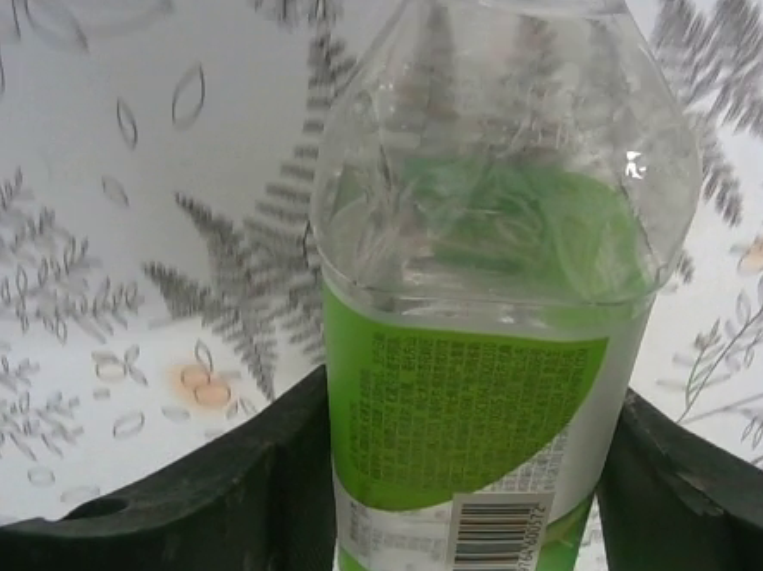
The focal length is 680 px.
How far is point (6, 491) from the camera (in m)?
0.183
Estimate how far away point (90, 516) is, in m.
0.072
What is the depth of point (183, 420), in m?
0.176
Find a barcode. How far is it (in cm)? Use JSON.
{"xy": [496, 532], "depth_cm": 11.9}
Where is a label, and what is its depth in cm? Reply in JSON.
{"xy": [471, 437], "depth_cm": 10.8}
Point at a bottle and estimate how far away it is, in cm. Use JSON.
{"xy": [505, 200], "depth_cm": 9.6}
